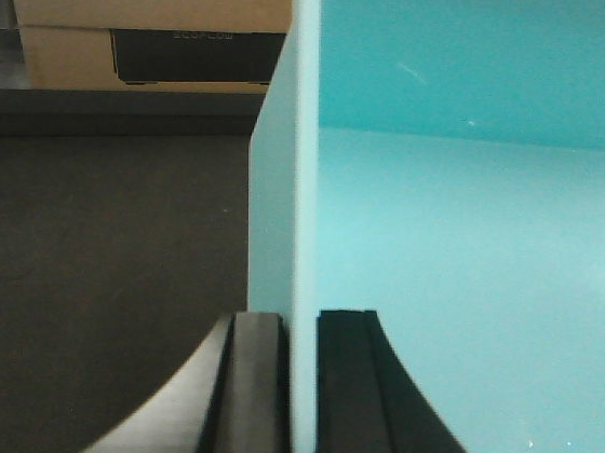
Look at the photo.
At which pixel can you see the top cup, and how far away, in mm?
I'd need a view that shows the top cup, and this one doesn't.
Where in the image can you see a blue bin?
[474, 229]
